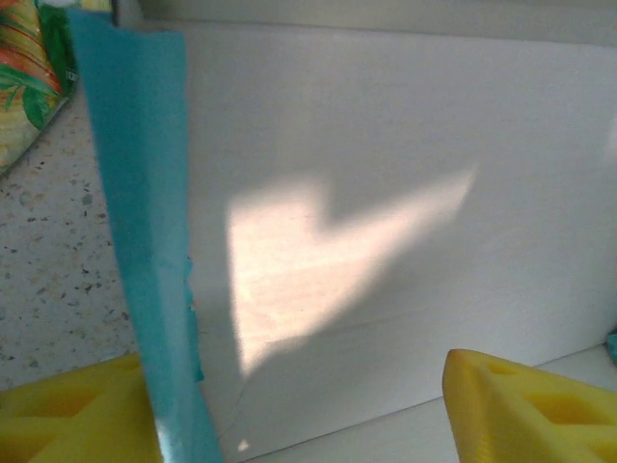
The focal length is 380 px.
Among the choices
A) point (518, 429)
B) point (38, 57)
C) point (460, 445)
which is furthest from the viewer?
point (38, 57)

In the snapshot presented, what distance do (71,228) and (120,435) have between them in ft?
0.397

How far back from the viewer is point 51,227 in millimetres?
157

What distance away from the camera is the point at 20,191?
158 mm

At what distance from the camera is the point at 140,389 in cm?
7.2

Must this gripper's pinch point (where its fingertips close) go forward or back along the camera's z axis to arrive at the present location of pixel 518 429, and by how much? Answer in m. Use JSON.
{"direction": "back", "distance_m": 0.031}

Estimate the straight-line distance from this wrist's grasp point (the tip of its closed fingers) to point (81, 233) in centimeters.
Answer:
12.3

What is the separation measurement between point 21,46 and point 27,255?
81mm

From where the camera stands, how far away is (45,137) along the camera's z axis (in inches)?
6.56

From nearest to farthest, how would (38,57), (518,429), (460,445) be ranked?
(518,429) < (460,445) < (38,57)

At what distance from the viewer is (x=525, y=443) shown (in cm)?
6.0

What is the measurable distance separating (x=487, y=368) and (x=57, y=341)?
15.2cm

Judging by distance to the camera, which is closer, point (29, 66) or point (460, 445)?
point (460, 445)

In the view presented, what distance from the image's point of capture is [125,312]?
0.507ft

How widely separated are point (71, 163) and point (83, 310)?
6.6 cm

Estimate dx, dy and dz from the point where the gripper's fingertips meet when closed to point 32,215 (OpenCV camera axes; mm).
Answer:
(-117, -41, 63)

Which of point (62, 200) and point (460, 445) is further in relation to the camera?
point (62, 200)

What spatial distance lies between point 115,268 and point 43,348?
1.53 inches

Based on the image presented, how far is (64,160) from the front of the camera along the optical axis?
0.545ft

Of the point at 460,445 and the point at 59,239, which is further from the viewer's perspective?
the point at 59,239

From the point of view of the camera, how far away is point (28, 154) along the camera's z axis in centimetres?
16.3

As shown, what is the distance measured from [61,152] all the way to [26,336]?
0.079 metres

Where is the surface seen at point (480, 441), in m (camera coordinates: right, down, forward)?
(0.035, 0.042, 0.075)

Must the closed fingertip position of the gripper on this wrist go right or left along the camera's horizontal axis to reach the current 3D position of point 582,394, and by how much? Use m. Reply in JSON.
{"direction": "right", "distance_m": 0.049}

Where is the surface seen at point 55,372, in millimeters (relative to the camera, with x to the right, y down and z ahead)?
(-97, 54, 142)

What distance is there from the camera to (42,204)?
0.520 feet

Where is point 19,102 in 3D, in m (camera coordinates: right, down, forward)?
(-0.114, -0.051, 0.147)
